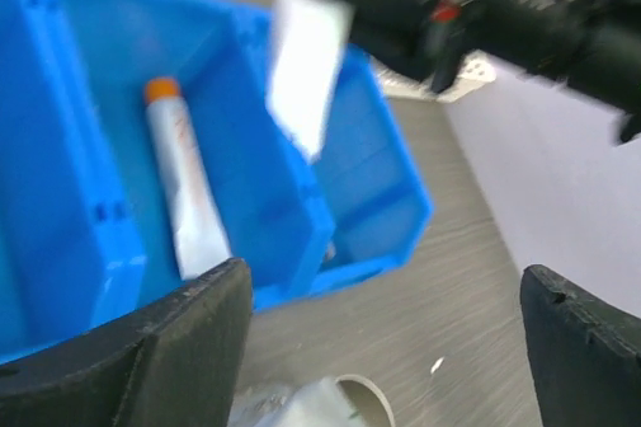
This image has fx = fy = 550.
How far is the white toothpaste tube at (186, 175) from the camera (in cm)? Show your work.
Real size ~ 3.3 cm
Endpoints: (162, 181), (204, 171)
Apparent size = sqrt((204 - 162)**2 + (181 - 171)**2) = 43 px
Distance from the camera = focal length * real size / apparent size = 550 * 3.3 / 43 = 42.2 cm
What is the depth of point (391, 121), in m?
0.541
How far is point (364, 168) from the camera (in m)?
0.561
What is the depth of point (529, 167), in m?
0.849
